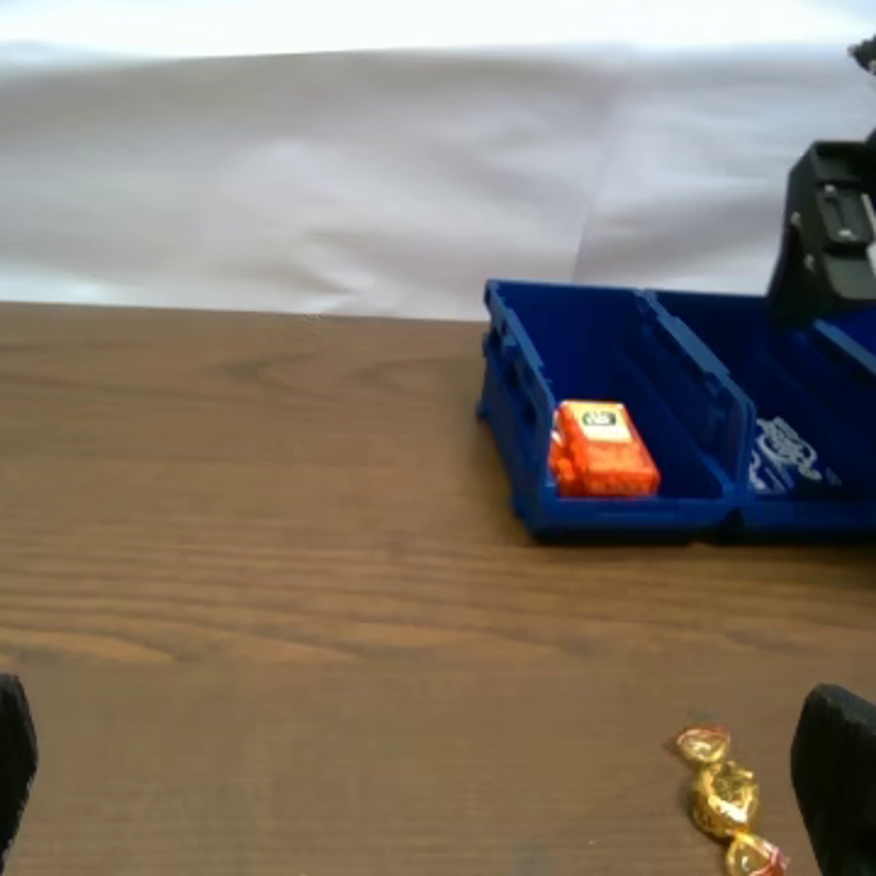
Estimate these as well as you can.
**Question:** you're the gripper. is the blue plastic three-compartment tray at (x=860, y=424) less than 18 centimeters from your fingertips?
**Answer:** Nope

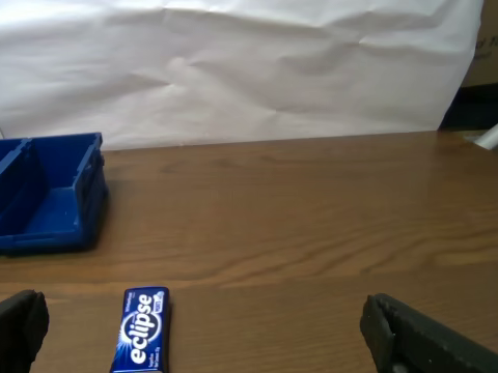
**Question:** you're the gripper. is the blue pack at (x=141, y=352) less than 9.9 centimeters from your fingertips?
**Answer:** Nope

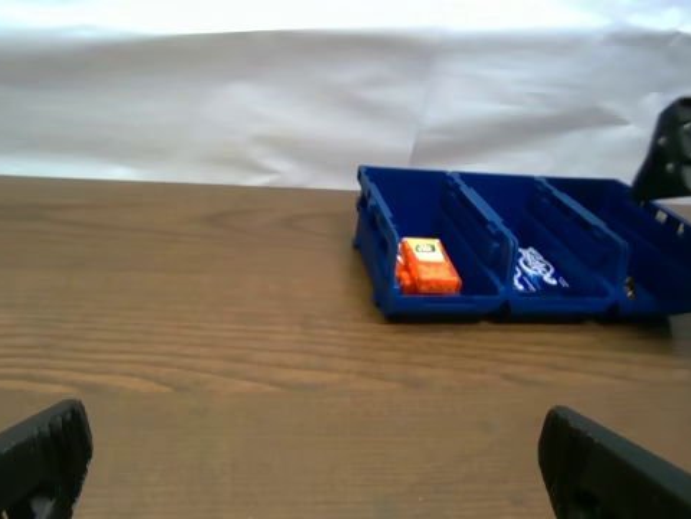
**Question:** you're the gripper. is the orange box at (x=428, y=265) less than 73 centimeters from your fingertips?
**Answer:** Yep

